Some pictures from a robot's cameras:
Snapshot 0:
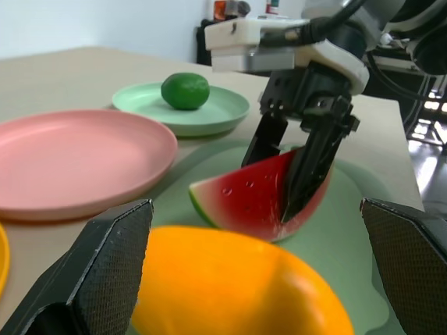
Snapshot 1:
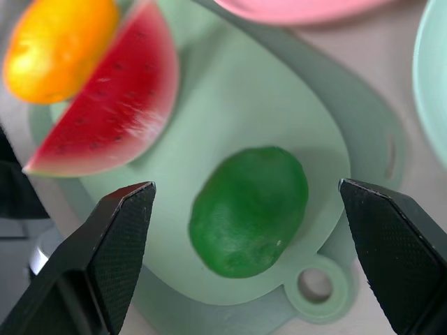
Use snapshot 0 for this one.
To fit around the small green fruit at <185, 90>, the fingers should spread 7.0 cm.
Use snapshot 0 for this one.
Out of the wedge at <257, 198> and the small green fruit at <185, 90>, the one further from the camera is the small green fruit.
